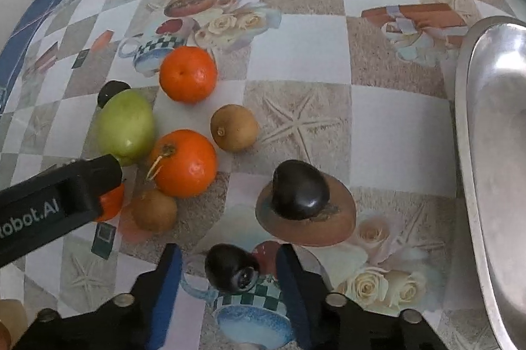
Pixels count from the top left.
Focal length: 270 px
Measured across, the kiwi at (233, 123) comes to 2.5 cm.
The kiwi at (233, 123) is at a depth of 13.4 cm.
